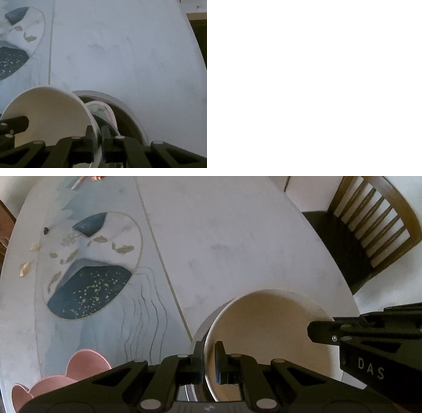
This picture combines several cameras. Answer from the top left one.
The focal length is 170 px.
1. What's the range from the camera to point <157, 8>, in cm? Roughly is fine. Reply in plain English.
The distance between the lens and point <157, 8> is 36 cm.
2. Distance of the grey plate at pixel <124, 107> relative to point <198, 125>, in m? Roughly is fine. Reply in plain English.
Between point <198, 125> and the grey plate at pixel <124, 107>, the distance is 0.13 m.
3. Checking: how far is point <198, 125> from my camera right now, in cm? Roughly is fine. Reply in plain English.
Along the camera's viewing axis, point <198, 125> is 25 cm out.
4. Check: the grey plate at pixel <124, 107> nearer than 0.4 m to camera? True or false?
true
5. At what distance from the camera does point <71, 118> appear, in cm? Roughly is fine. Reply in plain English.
Point <71, 118> lies at roughly 17 cm from the camera.
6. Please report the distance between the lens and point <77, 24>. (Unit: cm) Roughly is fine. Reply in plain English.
Measured from the camera, point <77, 24> is 38 cm away.
